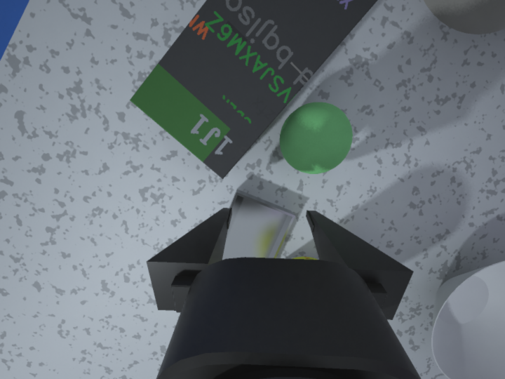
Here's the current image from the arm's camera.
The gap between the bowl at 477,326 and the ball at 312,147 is 15.8 centimeters.
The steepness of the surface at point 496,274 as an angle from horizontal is 43 degrees.
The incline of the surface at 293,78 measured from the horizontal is 0 degrees.
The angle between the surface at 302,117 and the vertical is 40 degrees.
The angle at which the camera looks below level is 79 degrees.
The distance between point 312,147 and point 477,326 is 29.8 centimeters.
